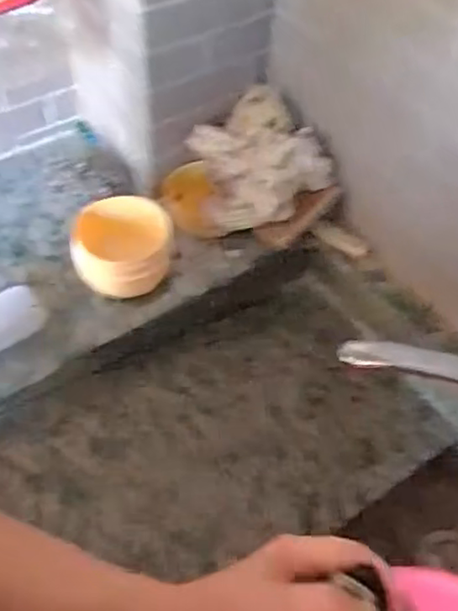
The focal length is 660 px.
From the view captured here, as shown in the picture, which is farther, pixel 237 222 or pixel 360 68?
pixel 237 222

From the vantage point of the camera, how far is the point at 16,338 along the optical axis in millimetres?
679

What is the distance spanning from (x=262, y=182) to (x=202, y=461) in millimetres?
320

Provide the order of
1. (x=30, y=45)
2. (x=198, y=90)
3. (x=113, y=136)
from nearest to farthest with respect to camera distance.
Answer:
(x=30, y=45)
(x=198, y=90)
(x=113, y=136)

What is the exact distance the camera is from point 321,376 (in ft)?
2.708

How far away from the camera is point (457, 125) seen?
64.9 cm

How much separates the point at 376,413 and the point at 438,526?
0.162 m

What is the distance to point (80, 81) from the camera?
33.09 inches

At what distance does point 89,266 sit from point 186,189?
18.5 centimetres

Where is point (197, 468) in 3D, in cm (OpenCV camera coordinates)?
(-3.3, 17.4, 72.5)

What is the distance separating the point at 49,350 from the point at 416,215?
42.4 cm

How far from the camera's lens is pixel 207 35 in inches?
27.94

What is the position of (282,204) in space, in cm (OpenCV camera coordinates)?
(6.4, -12.0, 77.1)

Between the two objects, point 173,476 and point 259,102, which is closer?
point 173,476

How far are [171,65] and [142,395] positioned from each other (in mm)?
369

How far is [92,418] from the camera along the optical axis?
28.84 inches

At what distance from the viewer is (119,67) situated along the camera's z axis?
2.431 feet

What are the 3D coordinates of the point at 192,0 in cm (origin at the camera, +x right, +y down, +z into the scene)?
(-3.8, -32.0, 67.0)

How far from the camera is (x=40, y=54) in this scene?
0.694m

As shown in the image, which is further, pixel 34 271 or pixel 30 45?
pixel 34 271

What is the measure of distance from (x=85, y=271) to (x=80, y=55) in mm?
289

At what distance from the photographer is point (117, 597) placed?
379 millimetres

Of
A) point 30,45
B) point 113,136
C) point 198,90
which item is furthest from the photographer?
point 113,136
